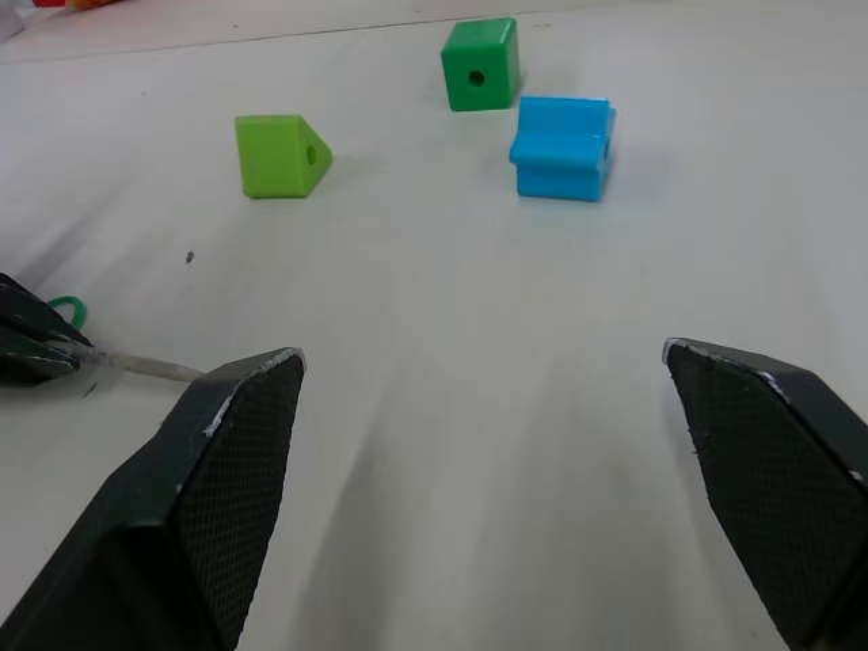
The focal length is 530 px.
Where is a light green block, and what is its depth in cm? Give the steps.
Pixel: (278, 155)
Endpoints: (238, 158), (330, 155)
Size in pixels = √((330 - 238)² + (158 - 155)²) = 92 px
Physical size ≈ 3.9 cm
Distance from the camera = focal length · physical size / size in pixels = 530 · 3.9 / 92 = 22.5 cm
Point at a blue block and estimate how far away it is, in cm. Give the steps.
Pixel: (562, 147)
Endpoints: (557, 198), (565, 96)
Size in pixels = √((565 - 557)² + (198 - 96)²) = 102 px
Physical size ≈ 3.2 cm
Distance from the camera = focal length · physical size / size in pixels = 530 · 3.2 / 102 = 16.6 cm
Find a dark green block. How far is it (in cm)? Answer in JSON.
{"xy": [482, 64], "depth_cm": 22.8}
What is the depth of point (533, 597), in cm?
10.0
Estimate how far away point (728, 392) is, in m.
0.081
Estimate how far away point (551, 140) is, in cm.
17.5
